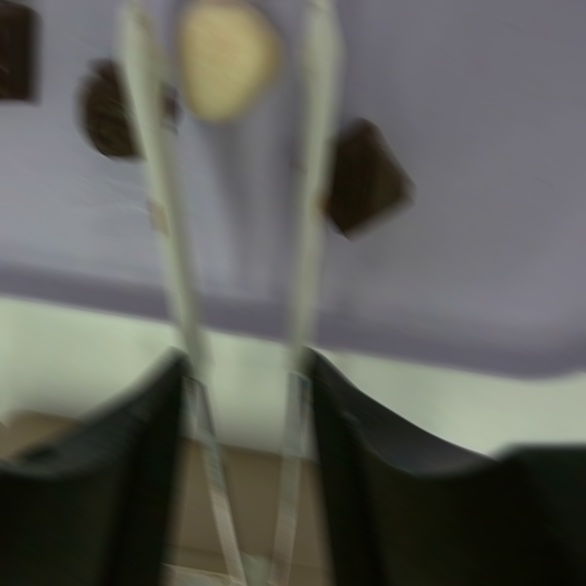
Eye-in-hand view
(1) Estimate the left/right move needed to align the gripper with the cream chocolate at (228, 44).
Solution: left: 4 millimetres
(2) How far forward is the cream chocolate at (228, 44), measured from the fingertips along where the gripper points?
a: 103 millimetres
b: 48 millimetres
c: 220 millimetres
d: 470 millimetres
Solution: b: 48 millimetres
